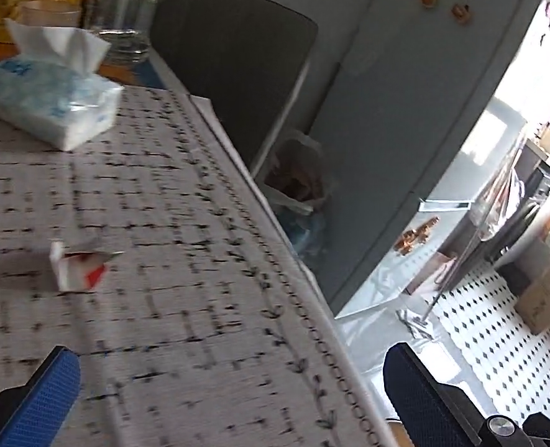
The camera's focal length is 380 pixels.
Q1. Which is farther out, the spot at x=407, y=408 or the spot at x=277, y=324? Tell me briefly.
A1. The spot at x=277, y=324 is the more distant one.

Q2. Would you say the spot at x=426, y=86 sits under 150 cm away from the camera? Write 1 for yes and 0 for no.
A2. 1

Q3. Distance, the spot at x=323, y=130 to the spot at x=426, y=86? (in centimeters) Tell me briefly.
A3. The distance is about 43.4 cm.

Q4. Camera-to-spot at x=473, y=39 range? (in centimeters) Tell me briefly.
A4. Roughly 87.5 cm.

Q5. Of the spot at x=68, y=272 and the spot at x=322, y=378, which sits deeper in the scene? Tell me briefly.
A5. The spot at x=322, y=378, by depth.

